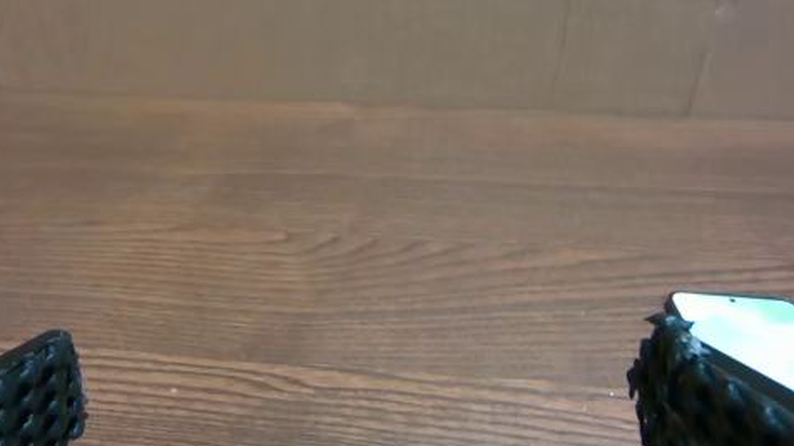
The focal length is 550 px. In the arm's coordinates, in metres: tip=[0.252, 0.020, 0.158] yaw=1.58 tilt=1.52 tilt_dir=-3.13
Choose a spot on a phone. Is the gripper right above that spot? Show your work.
Phone: at (773, 349)
Going straight down, the gripper lands: below the picture
Offset right in the picture ≈ 0.240 m
Offset up in the picture ≈ 0.144 m
Picture right, in the arm's axes = (cos(yaw), sin(yaw)) = (cos(1.58), sin(1.58)) = (-0.009, 1.000)
Picture up, in the arm's axes = (-sin(yaw), cos(yaw)) = (-1.000, -0.009)
Move = offset right × picture right + offset up × picture up = 0.240 × (-0.009, 1.000) + 0.144 × (-1.000, -0.009) = (-0.146, 0.239) m
Target = tip + move = (0.252, 0.020) + (-0.146, 0.239) = (0.106, 0.259) m
Length of the move = √((-0.146)² + 0.239²) = 0.280 m
Lined up (within 0.02 m)? 0.280 ≥ 0.02, so no
